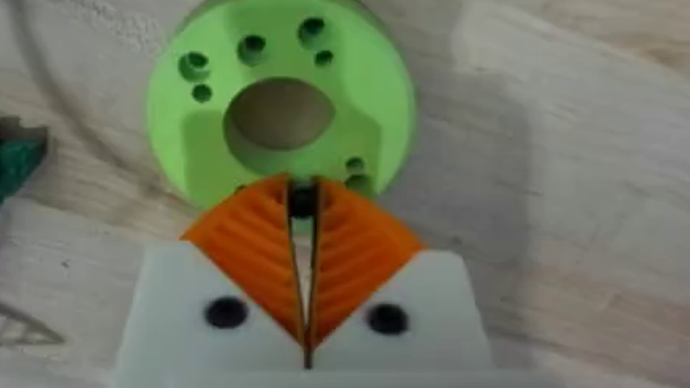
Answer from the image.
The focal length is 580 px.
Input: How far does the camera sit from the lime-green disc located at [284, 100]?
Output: 20.1 cm.
